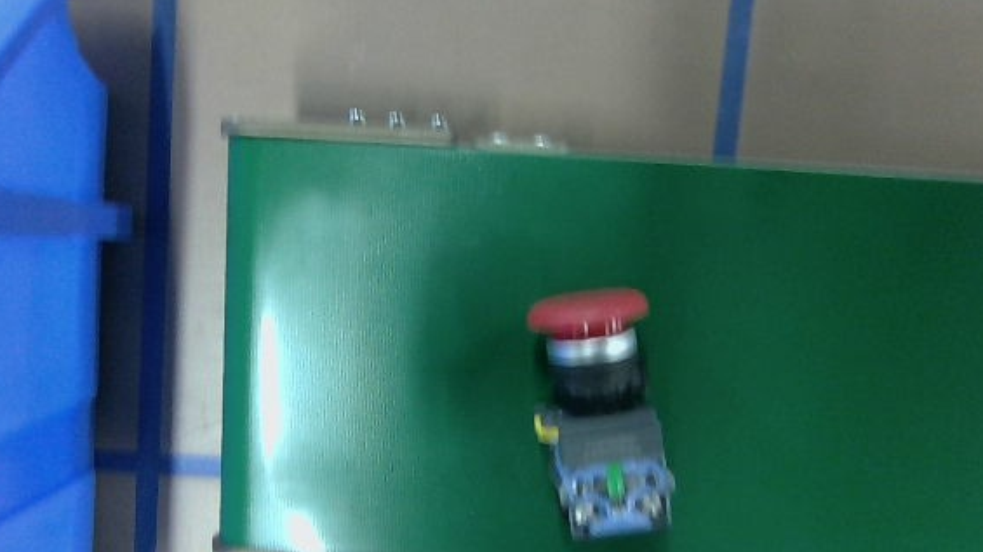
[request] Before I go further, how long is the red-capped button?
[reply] 4.2 centimetres.
